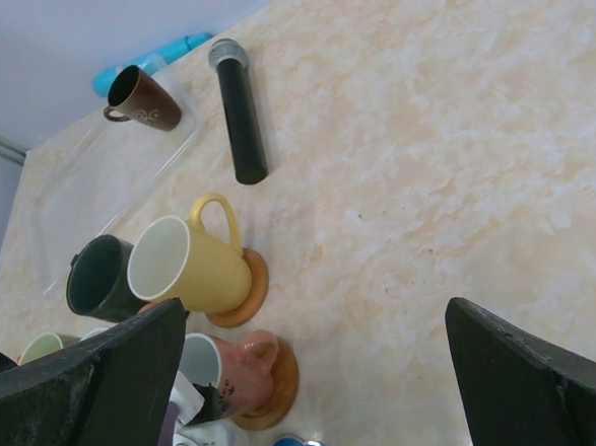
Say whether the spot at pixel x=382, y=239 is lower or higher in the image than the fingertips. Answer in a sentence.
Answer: In the image, the spot at pixel x=382, y=239 appears higher than the fingertips.
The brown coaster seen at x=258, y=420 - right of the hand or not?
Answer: no
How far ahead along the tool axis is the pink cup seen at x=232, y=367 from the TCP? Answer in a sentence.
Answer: The gripper's remaining advance to be level with the pink cup seen at x=232, y=367 is 7.1 cm.
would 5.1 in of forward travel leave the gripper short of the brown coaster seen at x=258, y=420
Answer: no
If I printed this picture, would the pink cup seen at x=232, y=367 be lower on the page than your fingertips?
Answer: Yes.
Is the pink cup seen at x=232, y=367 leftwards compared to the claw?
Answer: yes
